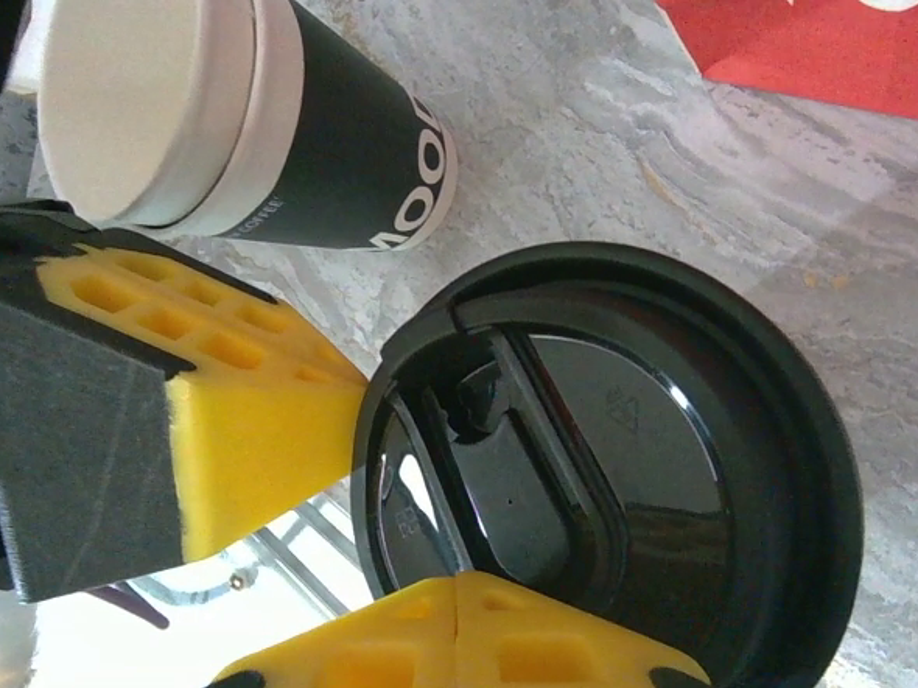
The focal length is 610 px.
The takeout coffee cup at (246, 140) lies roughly 12.9 centimetres from the fingertips.
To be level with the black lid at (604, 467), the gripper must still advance 1.0 centimetres.
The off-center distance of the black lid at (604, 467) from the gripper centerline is 2.3 centimetres right.
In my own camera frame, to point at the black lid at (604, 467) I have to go up.
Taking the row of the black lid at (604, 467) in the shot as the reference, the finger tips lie below it.
